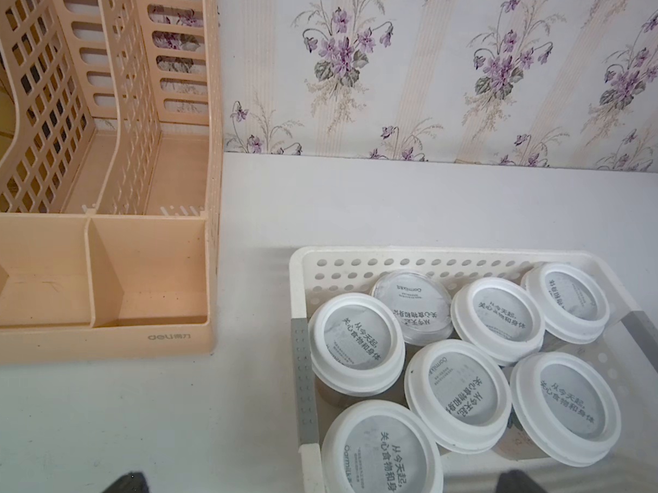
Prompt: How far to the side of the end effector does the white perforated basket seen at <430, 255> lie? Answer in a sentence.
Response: The TCP must translate sideways to align with the white perforated basket seen at <430, 255>, by 9.2 cm right.

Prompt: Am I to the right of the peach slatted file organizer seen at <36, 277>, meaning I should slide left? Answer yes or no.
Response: Yes.

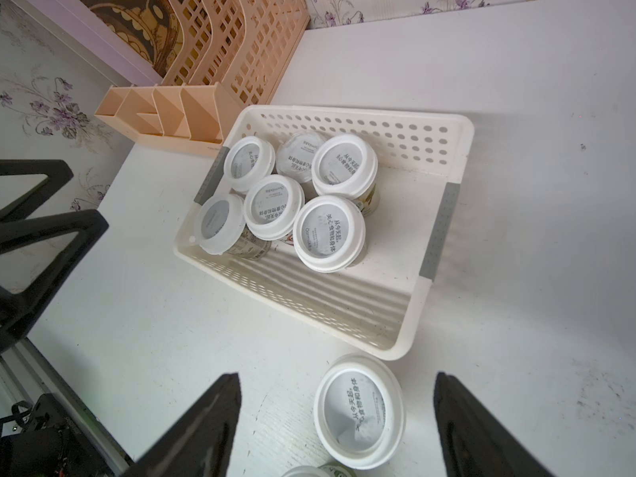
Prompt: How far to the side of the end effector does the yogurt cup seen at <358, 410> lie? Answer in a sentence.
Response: The TCP must translate sideways to align with the yogurt cup seen at <358, 410>, by 2.0 cm right.

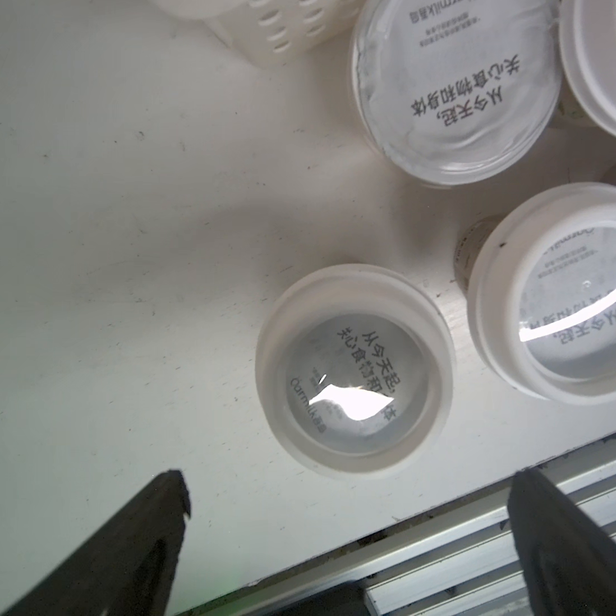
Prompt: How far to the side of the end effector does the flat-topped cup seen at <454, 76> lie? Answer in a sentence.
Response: The TCP must translate sideways to align with the flat-topped cup seen at <454, 76>, by 3.5 cm right.

